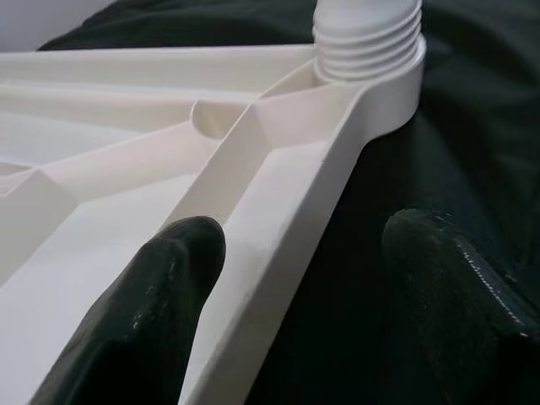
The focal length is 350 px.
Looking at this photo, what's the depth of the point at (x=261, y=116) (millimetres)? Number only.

184

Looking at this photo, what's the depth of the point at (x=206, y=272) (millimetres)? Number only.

92

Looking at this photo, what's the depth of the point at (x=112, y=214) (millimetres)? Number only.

200

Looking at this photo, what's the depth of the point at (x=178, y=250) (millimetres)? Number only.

73

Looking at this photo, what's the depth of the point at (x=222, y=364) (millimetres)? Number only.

98

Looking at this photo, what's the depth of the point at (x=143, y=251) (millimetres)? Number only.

73

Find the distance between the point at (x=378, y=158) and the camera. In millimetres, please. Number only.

169

